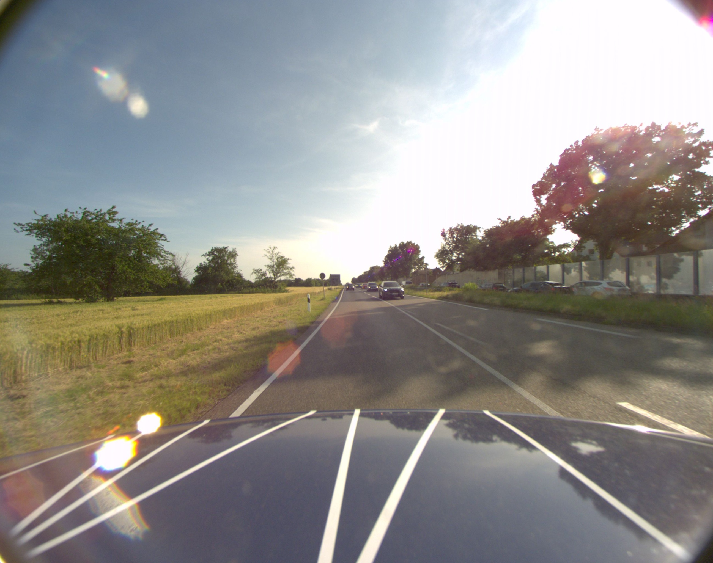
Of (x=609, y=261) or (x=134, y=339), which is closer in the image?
(x=134, y=339)

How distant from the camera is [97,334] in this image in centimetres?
694

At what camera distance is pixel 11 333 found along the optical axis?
338 inches

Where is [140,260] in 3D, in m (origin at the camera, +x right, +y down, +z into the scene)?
(-21.33, -2.33, 24.61)

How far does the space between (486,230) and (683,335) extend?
48.2m

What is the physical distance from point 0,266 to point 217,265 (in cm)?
2831

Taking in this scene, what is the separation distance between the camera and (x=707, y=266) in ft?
99.6

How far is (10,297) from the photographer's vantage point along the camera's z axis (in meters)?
31.5

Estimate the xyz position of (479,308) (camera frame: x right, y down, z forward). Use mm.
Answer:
(6452, 1288, 13259)

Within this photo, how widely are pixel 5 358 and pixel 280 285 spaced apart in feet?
126

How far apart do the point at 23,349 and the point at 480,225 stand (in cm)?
6767

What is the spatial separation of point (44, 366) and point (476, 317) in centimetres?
1245

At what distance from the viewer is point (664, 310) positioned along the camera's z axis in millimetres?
7495

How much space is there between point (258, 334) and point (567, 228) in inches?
1213

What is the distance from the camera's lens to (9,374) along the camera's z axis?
455 cm

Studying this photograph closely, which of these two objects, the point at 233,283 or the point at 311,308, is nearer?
the point at 311,308

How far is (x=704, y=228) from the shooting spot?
30.7 metres

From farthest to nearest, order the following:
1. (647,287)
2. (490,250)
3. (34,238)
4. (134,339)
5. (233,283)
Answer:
1. (490,250)
2. (233,283)
3. (34,238)
4. (647,287)
5. (134,339)

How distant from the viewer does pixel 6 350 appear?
5.30m

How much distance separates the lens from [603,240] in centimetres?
2550

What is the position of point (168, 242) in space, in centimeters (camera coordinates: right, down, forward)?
(-1995, -444, 2634)

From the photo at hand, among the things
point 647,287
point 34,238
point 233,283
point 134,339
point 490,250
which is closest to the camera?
point 134,339

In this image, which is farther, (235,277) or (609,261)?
(235,277)
